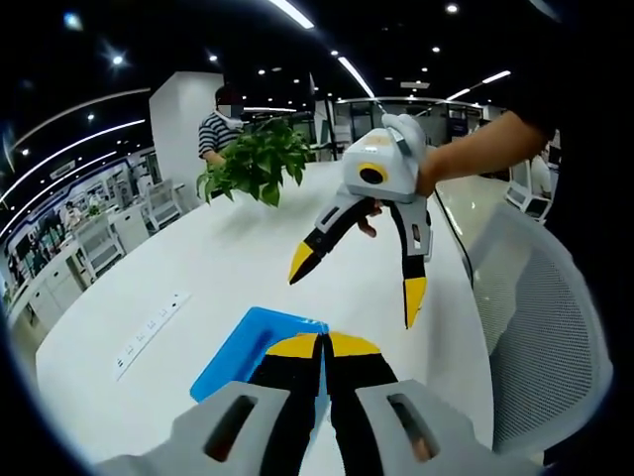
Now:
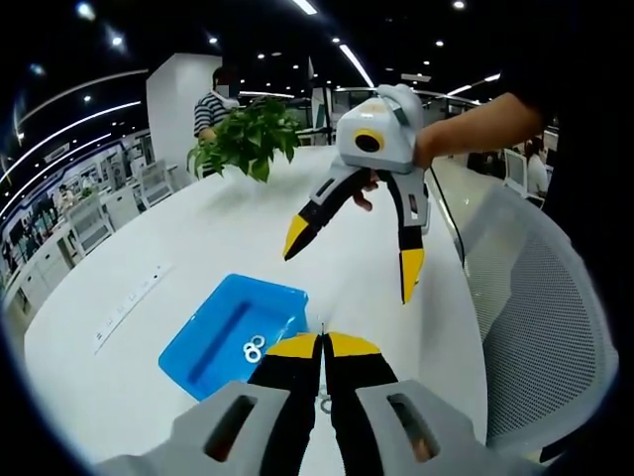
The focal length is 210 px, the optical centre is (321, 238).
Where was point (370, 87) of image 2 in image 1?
[371, 97]
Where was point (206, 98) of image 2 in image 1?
[210, 119]
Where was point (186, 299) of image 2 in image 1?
[208, 329]
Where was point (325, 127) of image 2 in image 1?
[329, 143]
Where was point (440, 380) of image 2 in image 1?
[449, 395]
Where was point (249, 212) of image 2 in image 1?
[261, 238]
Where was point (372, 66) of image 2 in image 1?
[372, 77]
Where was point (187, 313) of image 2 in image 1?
[214, 346]
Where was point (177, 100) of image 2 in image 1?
[181, 119]
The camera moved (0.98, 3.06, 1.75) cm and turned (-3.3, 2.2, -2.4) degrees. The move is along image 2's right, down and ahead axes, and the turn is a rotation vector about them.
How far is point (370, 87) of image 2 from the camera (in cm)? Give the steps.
In image 1: (371, 97)
Lens distortion: too large to triangulate
Estimated depth ≈ 444.7 cm
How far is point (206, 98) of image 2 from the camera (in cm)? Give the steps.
In image 1: (210, 119)
Lens distortion: too large to triangulate
Estimated depth ≈ 109.9 cm
